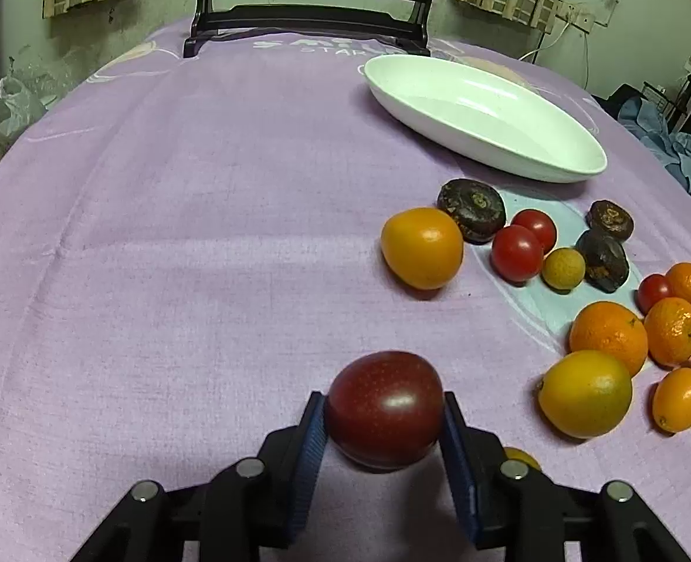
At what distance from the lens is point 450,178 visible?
0.777 ft

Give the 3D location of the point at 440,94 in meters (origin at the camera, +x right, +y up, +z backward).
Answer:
(0.098, 0.207, -0.349)

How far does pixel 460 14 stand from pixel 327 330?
4.061 feet

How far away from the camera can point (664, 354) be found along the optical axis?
0.474 feet

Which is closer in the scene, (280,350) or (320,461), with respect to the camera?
(320,461)

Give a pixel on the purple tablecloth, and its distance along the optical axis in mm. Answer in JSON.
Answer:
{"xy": [175, 242], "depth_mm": 165}

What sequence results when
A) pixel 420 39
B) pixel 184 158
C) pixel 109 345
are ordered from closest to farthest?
pixel 109 345, pixel 184 158, pixel 420 39

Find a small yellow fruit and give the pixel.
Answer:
[521,458]

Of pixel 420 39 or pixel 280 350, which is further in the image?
pixel 420 39

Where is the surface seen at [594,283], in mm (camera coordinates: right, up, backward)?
(160, 1, -194)

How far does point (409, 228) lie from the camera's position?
15.1 cm

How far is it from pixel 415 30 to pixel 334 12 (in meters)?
0.129

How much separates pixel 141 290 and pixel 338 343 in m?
0.092

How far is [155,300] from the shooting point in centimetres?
14.2

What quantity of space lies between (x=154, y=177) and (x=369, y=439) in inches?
7.65

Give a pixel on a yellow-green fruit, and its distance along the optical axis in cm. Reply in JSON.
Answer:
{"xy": [585, 393], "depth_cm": 10.7}

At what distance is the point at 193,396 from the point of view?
0.118 m

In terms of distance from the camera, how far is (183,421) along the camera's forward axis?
0.365 ft

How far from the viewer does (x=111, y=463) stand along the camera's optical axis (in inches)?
3.73

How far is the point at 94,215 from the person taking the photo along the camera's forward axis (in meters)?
0.169

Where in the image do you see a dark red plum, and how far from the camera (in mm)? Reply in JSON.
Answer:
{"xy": [383, 409], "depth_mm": 95}
